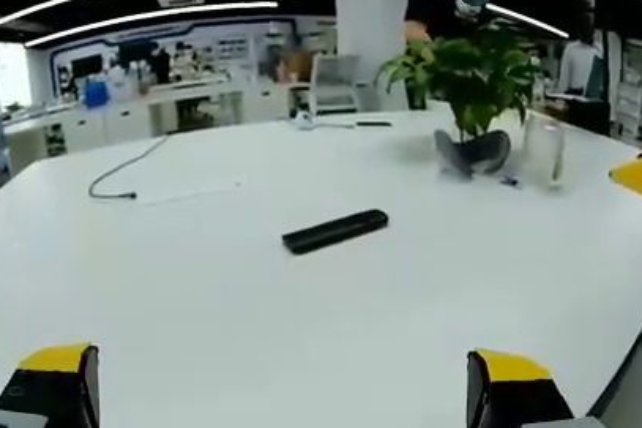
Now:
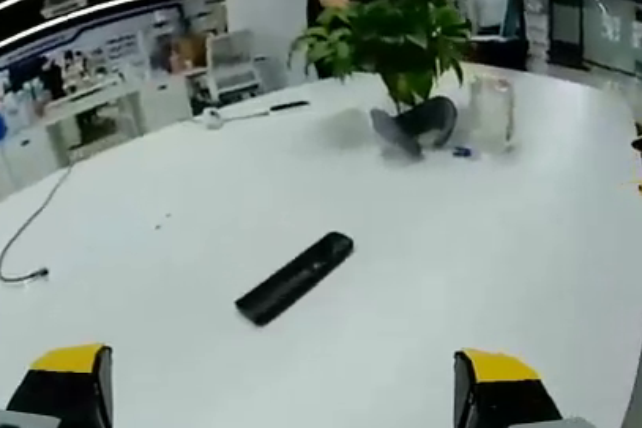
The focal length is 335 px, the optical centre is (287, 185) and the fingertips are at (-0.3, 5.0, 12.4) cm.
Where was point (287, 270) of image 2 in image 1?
[330, 225]
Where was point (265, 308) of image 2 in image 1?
[304, 243]
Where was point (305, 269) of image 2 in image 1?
[345, 226]
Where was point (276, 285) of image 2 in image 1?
[317, 232]
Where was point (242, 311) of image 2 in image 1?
[284, 242]
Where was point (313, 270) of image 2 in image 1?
[351, 228]
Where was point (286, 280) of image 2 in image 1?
[327, 230]
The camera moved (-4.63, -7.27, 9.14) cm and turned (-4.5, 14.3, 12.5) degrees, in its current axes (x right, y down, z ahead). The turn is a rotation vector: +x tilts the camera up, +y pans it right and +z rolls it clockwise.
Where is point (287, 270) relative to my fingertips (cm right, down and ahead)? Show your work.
Match in image 1: (330, 225)
Lens distortion: small
With the camera's turn undone = (330, 225) rotated by (4.5, -14.3, -12.5) degrees = (251, 197)
Parallax in y = 197 − 270 = -73 px
Pixels from centre = 197 − 185 = 12 px
Depth = (focal length × move down − pixels from centre × move ahead) / parallax = (335 × (-7.27) − 12 × 9.14) / (-73) = (-2435.45 − 109.68) / (-73) = -2545.13 / (-73) = 34.9 cm
Right of the camera ≈ 0.1 cm
Down from the camera ≈ 9.1 cm
From the fingertips = (right, down, depth) − fingertips = (0.1, 9.1, 34.9) − (-0.3, 5.0, 12.4) = (0.4, 4.1, 22.5) cm
Between the fingers? no
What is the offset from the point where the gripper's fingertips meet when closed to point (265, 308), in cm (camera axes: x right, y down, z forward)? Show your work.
Match in image 1: (304, 243)
Lens distortion: small
With the camera's turn undone = (304, 243) rotated by (4.5, -14.3, -12.5) degrees = (230, 221)
Parallax in y = 221 − 308 = -87 px
Pixels from centre = 221 − 185 = 36 px
Depth = (focal length × move down − pixels from centre × move ahead) / parallax = (335 × (-7.27) − 36 × 9.14) / (-87) = (-2435.45 − 329.04) / (-87) = -2764.49 / (-87) = 31.8 cm
Right of the camera ≈ -2.1 cm
Down from the camera ≈ 12.3 cm
From the fingertips = (right, down, depth) − fingertips = (-2.1, 12.3, 31.8) − (-0.3, 5.0, 12.4) = (-1.8, 7.3, 19.4) cm
Between the fingers? no
